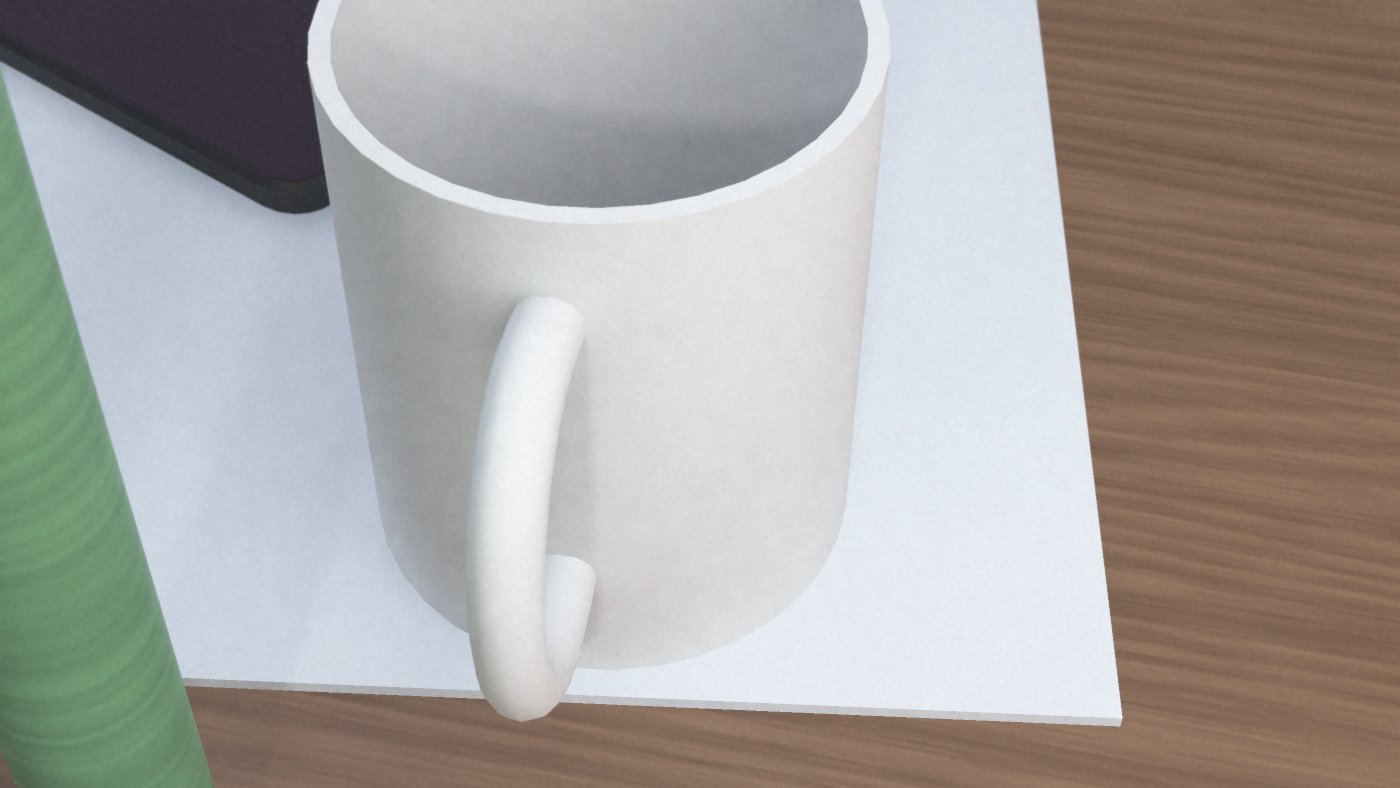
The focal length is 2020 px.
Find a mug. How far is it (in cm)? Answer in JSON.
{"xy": [623, 297], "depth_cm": 25.8}
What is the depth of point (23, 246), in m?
0.199
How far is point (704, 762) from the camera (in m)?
0.308
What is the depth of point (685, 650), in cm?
31.6
